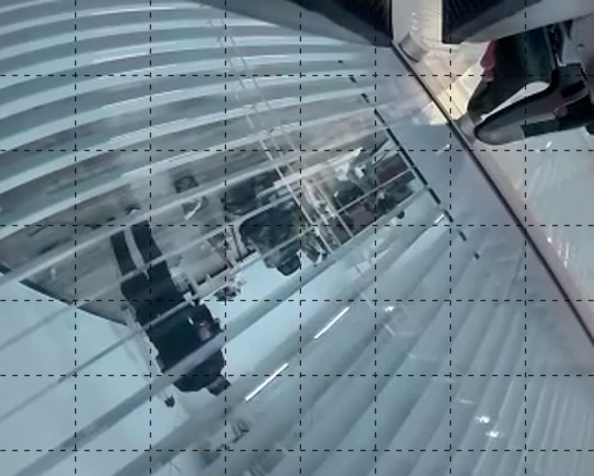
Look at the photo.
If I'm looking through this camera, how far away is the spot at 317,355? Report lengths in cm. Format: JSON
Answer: {"estimate_cm": 14}
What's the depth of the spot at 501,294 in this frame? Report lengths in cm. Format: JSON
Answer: {"estimate_cm": 20}
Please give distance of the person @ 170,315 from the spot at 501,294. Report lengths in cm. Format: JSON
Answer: {"estimate_cm": 24}
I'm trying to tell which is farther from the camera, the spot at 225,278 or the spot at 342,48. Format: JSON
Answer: {"estimate": "spot at 342,48"}
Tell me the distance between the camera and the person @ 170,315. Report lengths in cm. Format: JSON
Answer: {"estimate_cm": 13}
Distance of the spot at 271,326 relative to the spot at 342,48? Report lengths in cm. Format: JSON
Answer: {"estimate_cm": 24}
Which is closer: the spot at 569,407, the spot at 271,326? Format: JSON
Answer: {"estimate": "spot at 271,326"}
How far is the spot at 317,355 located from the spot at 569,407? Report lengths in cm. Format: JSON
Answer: {"estimate_cm": 28}
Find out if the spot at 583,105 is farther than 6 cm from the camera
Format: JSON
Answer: {"estimate": true}
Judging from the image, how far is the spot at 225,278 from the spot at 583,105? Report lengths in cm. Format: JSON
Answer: {"estimate_cm": 28}
